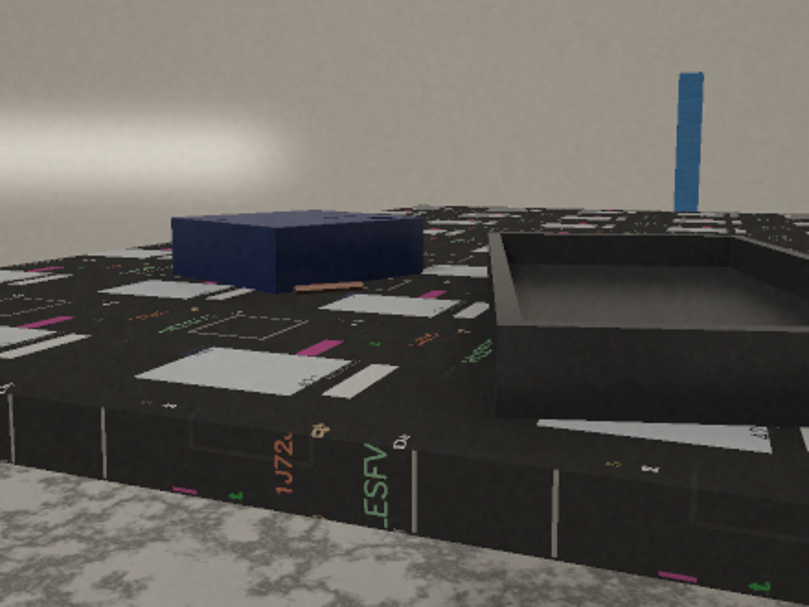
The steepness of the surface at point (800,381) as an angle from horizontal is 90°.
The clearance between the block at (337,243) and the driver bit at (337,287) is 0.7 centimeters.
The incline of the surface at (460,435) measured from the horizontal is 0°.
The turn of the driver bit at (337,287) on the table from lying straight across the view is 26°.
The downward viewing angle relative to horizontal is 10°.
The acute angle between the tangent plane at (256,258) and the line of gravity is 0°.
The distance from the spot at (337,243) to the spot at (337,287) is 3.9 centimeters.
